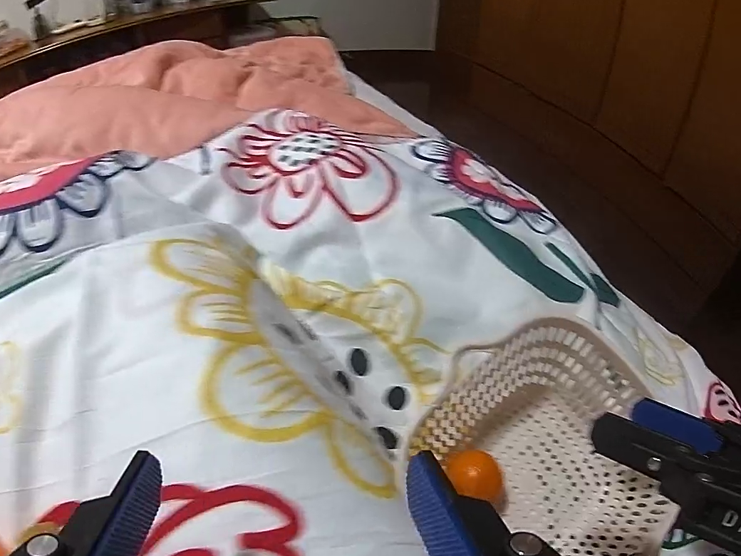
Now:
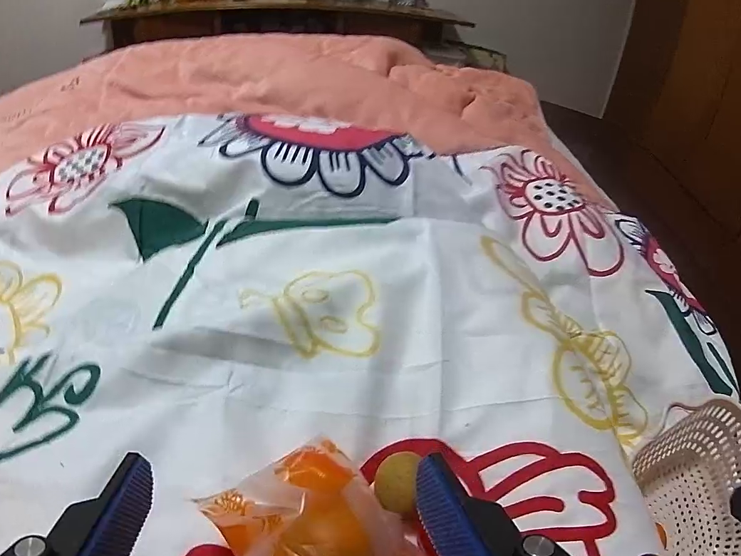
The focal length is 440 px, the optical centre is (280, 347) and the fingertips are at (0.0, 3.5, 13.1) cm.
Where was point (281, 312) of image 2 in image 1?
out of view
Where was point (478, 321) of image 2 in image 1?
[123, 353]
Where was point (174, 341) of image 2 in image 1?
out of view
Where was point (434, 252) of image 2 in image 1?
[85, 288]
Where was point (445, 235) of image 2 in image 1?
[109, 260]
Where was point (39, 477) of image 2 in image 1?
out of view
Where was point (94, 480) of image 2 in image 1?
out of view
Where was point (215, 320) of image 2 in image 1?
out of view
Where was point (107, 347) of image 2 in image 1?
out of view
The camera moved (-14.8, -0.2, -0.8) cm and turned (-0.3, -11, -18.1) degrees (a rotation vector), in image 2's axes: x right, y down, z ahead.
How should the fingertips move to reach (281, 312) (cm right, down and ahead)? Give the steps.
Same point in image 1: out of view, so can't triangulate
Depth ≈ 22.8 cm
Right of the camera = (x − centre x) × depth ÷ focal length = (281 − 280) × 22.8 ÷ 440 = 0.1 cm
Down from the camera = (y − centre y) × depth ÷ focal length = (312 − 347) × 22.8 ÷ 440 = -1.8 cm
From the fingertips = (right, down, depth) − fingertips = (0.1, -1.8, 22.8) − (0.0, 3.5, 13.1) = (0.1, -5.3, 9.7) cm
Between the fingers? no
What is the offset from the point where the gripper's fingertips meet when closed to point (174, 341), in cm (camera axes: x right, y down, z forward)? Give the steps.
Same point in image 1: out of view, so can't triangulate
Depth ≈ 21.8 cm
Right of the camera = (x − centre x) × depth ÷ focal length = (174 − 280) × 21.8 ÷ 440 = -5.3 cm
Down from the camera = (y − centre y) × depth ÷ focal length = (341 − 347) × 21.8 ÷ 440 = -0.3 cm
From the fingertips = (right, down, depth) − fingertips = (-5.3, -0.3, 21.8) − (0.0, 3.5, 13.1) = (-5.3, -3.8, 8.7) cm
Between the fingers? no
